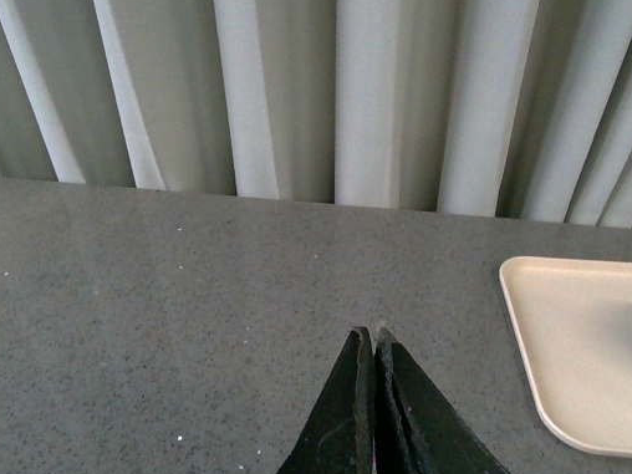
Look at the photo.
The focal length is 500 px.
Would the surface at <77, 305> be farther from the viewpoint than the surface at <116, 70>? No
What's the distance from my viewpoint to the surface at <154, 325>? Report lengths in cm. 44.2
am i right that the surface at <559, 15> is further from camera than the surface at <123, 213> No
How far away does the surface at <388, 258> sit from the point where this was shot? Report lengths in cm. 53.1
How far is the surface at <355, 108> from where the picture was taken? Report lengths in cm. 54.4
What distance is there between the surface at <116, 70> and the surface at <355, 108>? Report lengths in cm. 26.5
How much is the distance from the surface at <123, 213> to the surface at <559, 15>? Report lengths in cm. 52.7
